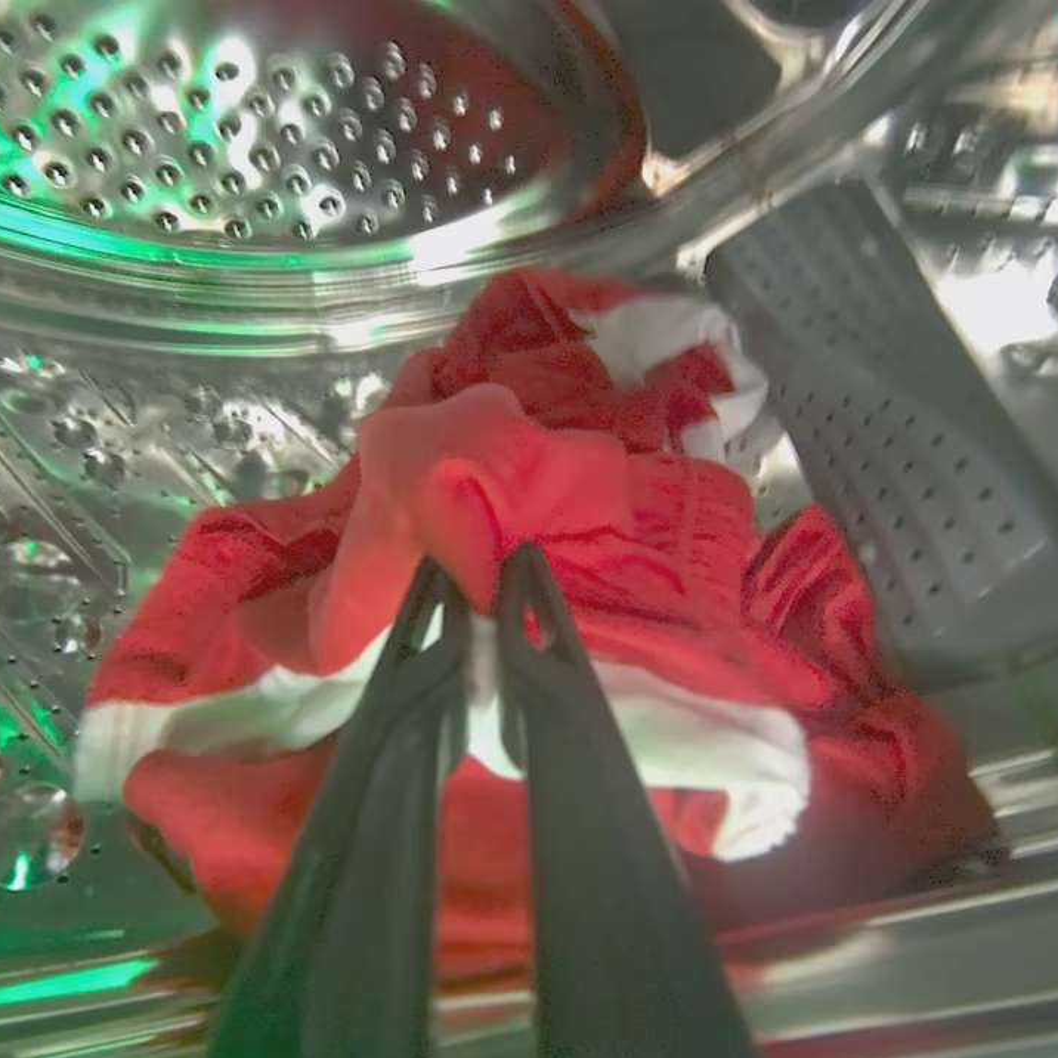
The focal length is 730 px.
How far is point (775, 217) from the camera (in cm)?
28.6
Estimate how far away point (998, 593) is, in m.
0.199
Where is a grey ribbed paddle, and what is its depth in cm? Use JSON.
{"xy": [888, 445], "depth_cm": 23.1}
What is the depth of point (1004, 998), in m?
0.109
